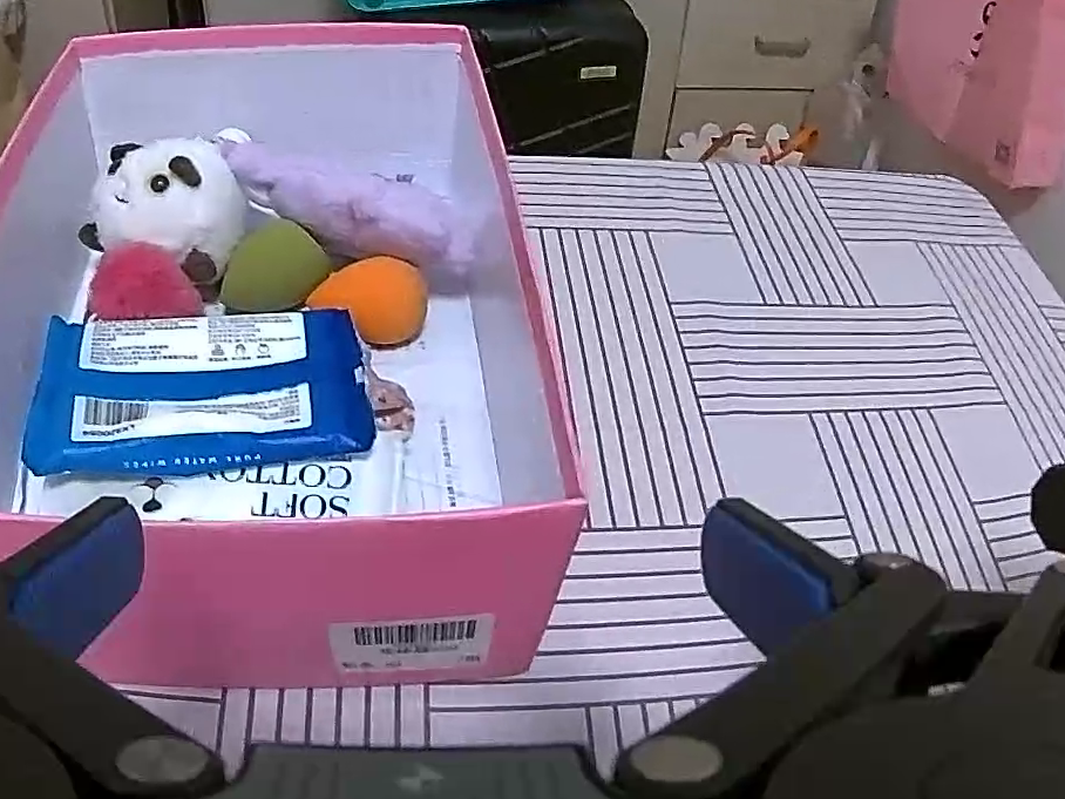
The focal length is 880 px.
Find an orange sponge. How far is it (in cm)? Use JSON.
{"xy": [379, 293], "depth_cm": 39.4}
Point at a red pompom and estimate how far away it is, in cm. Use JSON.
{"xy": [143, 280], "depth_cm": 36.9}
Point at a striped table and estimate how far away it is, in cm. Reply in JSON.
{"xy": [811, 329], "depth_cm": 43.0}
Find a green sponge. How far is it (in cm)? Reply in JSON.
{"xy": [273, 271], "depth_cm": 41.2}
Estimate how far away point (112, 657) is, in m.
0.27
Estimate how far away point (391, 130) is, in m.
0.46
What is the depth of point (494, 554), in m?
0.23
